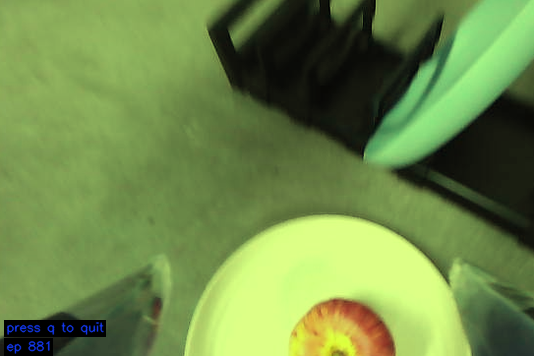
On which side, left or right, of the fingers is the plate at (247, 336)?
Confirmed: left.

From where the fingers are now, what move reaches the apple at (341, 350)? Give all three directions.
18mm right, 120mm down and 102mm forward from the fingertips.

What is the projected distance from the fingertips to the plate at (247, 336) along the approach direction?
Something like 159mm.

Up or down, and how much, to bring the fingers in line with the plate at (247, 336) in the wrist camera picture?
I'd say 157mm down.

